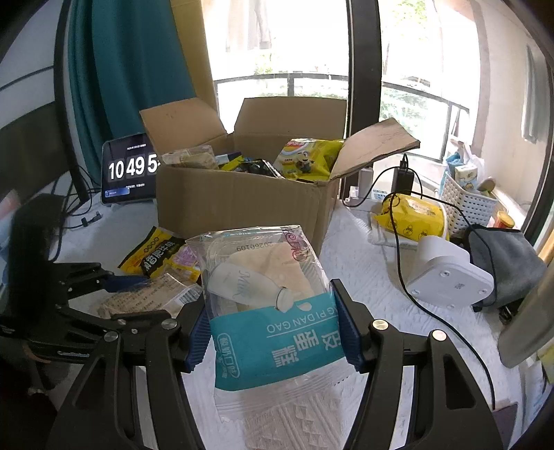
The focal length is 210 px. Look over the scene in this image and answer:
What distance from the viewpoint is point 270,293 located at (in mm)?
96

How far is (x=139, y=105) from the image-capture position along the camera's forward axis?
1.345 feet

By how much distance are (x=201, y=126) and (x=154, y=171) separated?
16.6 cm

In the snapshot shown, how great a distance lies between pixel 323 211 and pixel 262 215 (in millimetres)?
75

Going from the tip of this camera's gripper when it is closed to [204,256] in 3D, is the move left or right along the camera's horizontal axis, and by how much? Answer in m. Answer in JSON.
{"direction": "left", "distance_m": 0.038}

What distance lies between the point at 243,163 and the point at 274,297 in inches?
11.50

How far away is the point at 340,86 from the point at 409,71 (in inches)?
27.39

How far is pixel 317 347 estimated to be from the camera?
0.08 metres

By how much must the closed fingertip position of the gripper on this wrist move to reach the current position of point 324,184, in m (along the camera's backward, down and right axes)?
(-0.098, -0.082, 0.054)

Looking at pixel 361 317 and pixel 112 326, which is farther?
pixel 112 326

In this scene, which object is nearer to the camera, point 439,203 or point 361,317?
point 361,317

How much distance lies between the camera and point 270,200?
25.0cm

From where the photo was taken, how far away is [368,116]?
1.311ft

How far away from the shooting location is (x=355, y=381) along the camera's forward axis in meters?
0.16

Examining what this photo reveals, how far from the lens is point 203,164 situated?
278 millimetres

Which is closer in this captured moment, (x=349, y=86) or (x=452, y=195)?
(x=452, y=195)

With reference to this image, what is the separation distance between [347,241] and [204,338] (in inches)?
11.83

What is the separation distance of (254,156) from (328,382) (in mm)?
468

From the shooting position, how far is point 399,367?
5.0 centimetres

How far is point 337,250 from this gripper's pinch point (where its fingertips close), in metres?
0.22

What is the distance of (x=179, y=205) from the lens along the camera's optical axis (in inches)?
12.20

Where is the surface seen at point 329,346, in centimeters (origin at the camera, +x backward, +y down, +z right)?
(-8.5, 5.5, 2.5)

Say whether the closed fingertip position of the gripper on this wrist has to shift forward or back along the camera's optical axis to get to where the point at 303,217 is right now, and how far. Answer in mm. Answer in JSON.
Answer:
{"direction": "forward", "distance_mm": 116}

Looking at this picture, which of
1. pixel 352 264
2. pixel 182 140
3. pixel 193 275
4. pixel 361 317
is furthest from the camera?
pixel 182 140

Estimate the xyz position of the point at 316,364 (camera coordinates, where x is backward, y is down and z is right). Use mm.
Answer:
(-81, 62, 19)

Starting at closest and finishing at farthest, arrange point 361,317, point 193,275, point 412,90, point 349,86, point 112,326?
point 361,317
point 112,326
point 193,275
point 349,86
point 412,90

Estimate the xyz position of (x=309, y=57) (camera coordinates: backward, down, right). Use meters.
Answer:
(-1.381, -1.435, 0.299)
